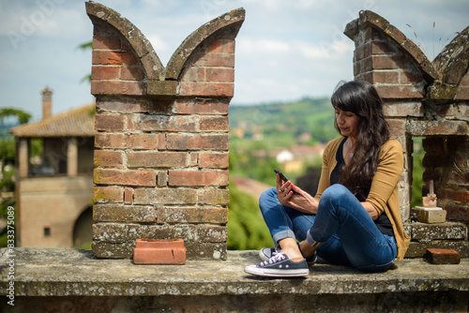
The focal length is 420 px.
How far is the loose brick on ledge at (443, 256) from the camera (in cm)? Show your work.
Endpoints: (425, 256), (460, 256)
True size ≈ 21.4 cm
Size in pixels = 460 - 425 = 35 px
Distance from the camera = focal length · true size / size in pixels = 420 · 21.4 / 35 = 256.8 cm
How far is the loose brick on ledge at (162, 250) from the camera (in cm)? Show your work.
Endpoints: (133, 251), (186, 251)
True size ≈ 30.5 cm
Size in pixels = 186 - 133 = 53 px
Distance from the camera = focal length · true size / size in pixels = 420 · 30.5 / 53 = 241.7 cm
